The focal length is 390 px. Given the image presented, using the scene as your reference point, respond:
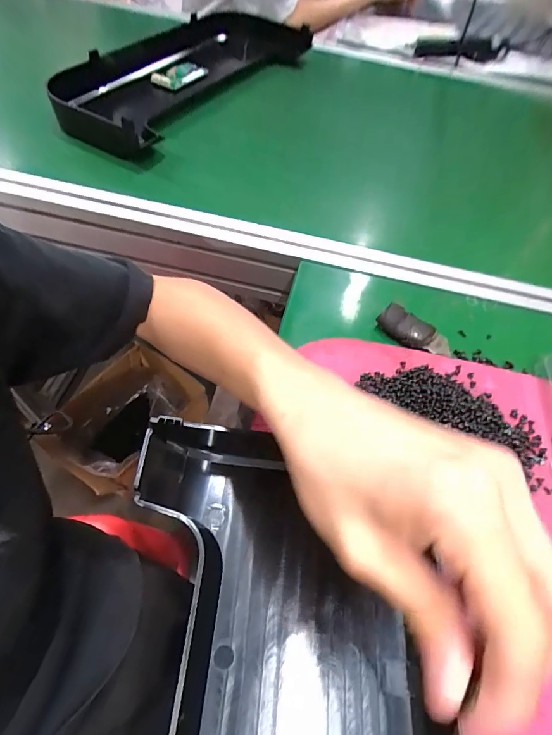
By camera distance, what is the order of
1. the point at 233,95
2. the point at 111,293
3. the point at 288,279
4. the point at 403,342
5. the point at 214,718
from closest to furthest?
1. the point at 214,718
2. the point at 111,293
3. the point at 403,342
4. the point at 288,279
5. the point at 233,95

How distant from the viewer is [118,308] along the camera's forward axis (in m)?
0.284

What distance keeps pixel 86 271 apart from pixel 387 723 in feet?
1.117

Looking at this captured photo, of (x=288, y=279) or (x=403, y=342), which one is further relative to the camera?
(x=288, y=279)

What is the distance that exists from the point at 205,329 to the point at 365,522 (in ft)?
0.526

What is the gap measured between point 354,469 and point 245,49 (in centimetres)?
95.0

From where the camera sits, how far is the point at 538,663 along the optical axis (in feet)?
0.374

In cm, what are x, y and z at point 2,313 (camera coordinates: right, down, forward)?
(-16.9, -3.4, 24.4)

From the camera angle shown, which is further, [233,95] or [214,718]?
[233,95]

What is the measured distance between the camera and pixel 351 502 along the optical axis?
14.5 centimetres

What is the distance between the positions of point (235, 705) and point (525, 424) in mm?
292

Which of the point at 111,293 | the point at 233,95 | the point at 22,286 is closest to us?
the point at 22,286

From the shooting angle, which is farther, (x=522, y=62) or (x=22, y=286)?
(x=522, y=62)

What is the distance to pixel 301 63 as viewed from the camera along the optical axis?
70.8 cm

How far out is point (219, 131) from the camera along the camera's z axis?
29.29 inches

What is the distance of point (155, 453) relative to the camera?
26.9 centimetres

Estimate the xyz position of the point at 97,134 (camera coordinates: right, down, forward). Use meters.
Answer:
(-0.238, -0.311, 0.525)

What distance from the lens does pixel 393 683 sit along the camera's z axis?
22.7cm

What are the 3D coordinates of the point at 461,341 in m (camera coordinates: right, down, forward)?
(0.184, -0.026, 0.392)

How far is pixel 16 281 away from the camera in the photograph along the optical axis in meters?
0.253

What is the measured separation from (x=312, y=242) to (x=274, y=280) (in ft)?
0.212

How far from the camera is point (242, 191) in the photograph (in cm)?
85.4

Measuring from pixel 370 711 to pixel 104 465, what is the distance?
0.702 metres
